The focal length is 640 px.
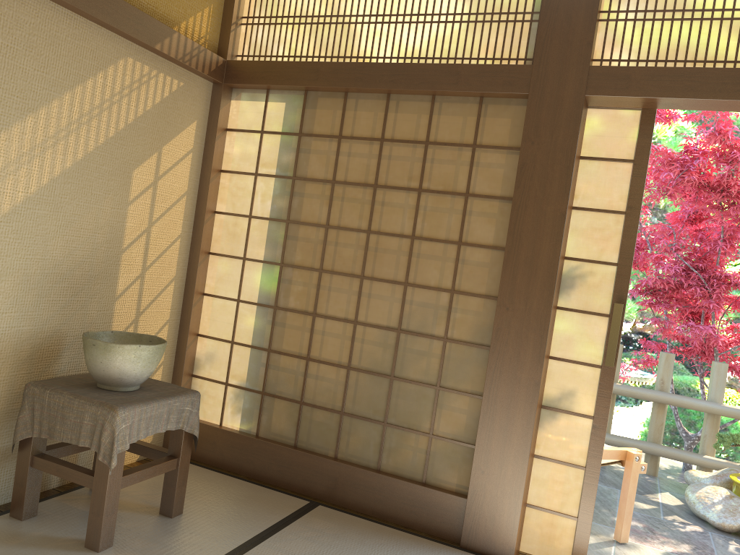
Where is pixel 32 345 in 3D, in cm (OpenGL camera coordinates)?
(-153, -31, -291)

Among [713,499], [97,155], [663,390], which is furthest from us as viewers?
[663,390]

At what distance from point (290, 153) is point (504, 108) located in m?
1.23

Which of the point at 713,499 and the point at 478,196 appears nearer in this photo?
the point at 478,196

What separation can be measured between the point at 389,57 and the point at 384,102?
24 centimetres

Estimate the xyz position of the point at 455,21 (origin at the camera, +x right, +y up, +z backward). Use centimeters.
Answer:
(44, 133, -332)

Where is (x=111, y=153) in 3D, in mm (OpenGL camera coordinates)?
(-1277, 613, -3169)

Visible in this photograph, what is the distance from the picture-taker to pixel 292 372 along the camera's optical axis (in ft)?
11.9

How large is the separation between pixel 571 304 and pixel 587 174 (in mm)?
644

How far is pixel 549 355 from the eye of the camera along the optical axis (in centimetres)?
318

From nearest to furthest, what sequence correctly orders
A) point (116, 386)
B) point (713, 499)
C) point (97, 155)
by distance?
point (116, 386) → point (97, 155) → point (713, 499)

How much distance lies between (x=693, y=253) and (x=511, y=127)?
3358 mm

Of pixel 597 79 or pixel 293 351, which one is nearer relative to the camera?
pixel 597 79

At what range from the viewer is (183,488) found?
3017 millimetres

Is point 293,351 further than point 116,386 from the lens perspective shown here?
Yes

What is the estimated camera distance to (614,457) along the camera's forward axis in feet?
12.3

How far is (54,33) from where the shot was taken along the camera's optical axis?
2.78 m

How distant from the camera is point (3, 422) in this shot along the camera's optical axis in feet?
9.30

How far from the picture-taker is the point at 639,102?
2.97 m

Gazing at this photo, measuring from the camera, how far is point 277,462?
3592 mm

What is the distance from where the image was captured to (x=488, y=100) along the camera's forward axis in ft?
10.6

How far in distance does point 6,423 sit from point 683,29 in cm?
351

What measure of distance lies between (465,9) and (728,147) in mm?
2768
